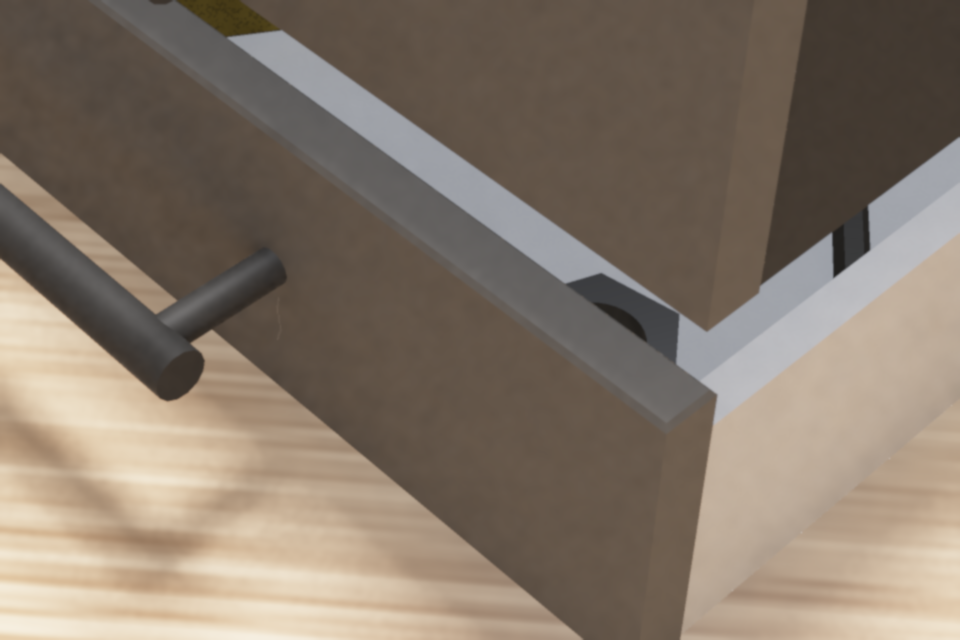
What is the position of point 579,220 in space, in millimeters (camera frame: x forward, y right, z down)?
(329, 15, -15)

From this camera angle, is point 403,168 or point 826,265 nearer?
point 403,168

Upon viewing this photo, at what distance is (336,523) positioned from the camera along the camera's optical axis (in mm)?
420

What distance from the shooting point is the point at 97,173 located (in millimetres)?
438

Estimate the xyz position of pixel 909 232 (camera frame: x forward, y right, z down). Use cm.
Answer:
(37.8, 7.6, -1.6)

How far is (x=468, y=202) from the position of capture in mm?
461

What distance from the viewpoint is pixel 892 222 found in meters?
0.46

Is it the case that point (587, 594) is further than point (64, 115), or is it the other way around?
point (64, 115)

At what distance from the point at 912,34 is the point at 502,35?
0.201ft

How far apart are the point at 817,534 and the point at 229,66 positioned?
0.15m

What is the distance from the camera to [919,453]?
436 millimetres

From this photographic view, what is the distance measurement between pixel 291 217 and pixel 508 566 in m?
0.07

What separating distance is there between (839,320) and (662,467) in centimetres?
4.8

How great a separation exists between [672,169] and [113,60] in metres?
0.14

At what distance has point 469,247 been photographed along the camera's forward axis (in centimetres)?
35.5

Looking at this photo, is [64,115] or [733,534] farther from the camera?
[64,115]

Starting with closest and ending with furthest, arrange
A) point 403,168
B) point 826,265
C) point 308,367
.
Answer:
point 403,168, point 308,367, point 826,265

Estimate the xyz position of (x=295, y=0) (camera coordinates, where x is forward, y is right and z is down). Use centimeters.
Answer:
(35.8, -3.1, -5.4)

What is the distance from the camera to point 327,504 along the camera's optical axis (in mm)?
424

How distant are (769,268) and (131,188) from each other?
0.15 m

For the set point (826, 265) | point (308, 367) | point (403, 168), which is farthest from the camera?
point (826, 265)

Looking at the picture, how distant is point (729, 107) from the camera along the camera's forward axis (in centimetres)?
28.9

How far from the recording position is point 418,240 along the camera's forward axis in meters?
0.36
